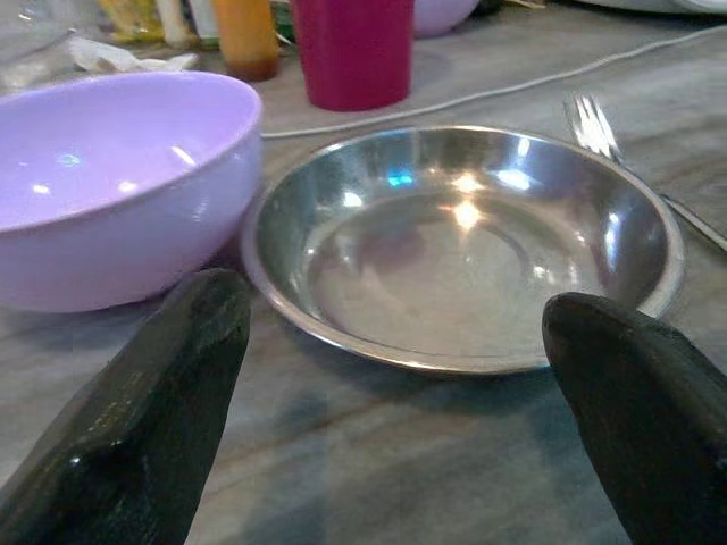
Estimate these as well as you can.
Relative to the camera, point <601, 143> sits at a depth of 262 millimeters.
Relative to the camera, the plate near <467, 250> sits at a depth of 203 millimeters.
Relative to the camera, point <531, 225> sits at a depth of 208 millimeters.
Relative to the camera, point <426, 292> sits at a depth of 186 millimeters.
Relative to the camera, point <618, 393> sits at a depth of 75 millimeters.
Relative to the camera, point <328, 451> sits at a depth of 135 millimeters.
